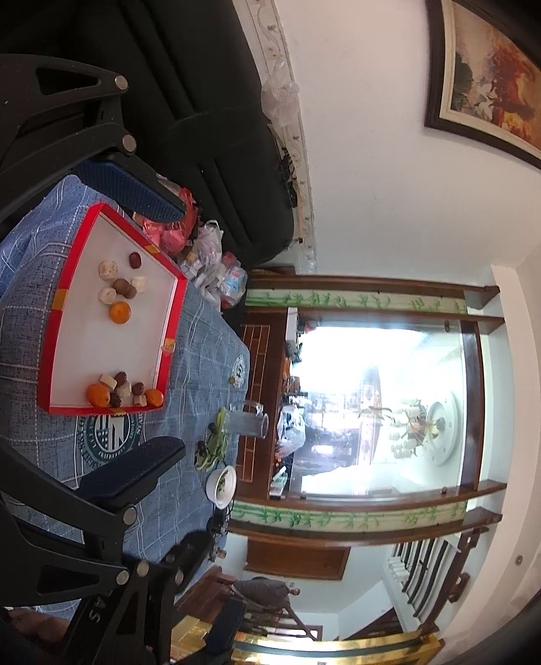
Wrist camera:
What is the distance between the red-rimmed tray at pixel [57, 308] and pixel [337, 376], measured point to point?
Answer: 161 cm
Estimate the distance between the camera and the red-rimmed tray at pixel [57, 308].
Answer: 22 cm
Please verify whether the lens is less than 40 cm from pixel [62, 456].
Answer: Yes
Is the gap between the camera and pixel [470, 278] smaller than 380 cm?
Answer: Yes
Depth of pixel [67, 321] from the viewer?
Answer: 25 cm
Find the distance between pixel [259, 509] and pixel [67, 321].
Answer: 163 cm
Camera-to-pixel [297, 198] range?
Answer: 130 cm
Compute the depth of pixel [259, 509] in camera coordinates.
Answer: 136 cm
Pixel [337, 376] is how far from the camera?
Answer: 161 cm
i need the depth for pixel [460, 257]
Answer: 140 cm
